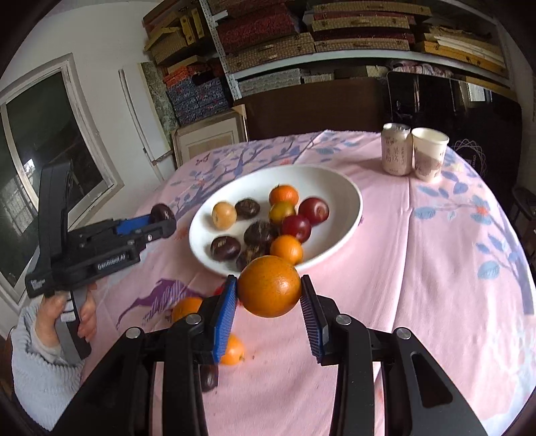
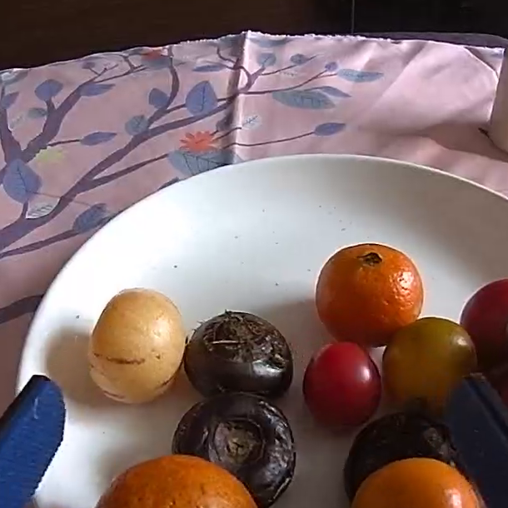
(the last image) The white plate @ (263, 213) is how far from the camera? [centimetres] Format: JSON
{"result_cm": 26.5}
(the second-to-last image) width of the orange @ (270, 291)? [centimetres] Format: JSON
{"result_cm": 3.4}
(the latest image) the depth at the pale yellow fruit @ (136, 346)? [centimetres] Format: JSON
{"result_cm": 16.8}
